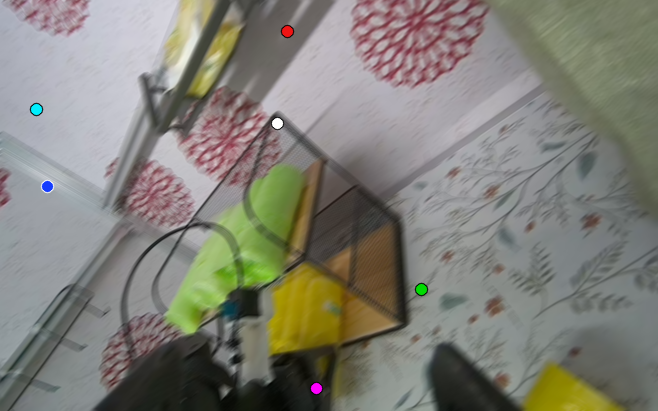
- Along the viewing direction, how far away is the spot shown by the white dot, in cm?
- approx. 53 centimetres
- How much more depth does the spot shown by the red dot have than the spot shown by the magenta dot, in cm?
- approx. 13 centimetres
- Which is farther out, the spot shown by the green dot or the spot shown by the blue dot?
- the spot shown by the blue dot
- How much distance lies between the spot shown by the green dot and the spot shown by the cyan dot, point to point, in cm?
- approx. 80 centimetres
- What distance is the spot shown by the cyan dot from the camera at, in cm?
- approx. 57 centimetres
